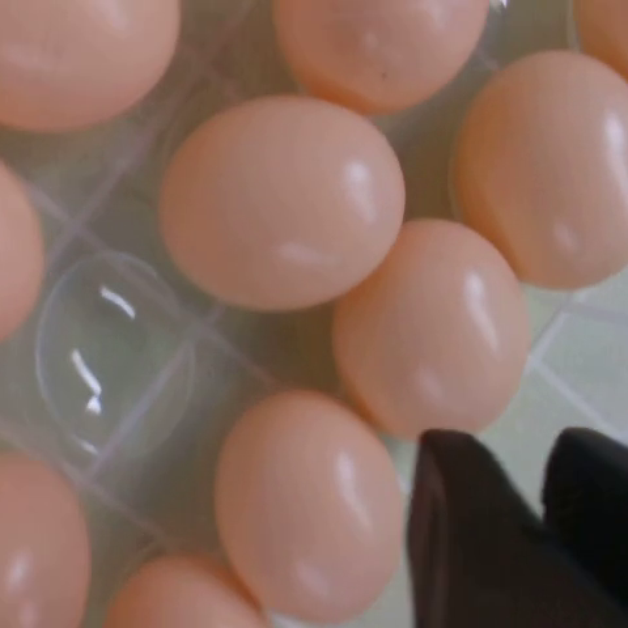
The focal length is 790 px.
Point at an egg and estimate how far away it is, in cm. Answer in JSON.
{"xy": [283, 199], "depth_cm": 16.4}
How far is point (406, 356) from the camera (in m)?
0.179
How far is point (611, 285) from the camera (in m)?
0.222
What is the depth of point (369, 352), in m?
0.183
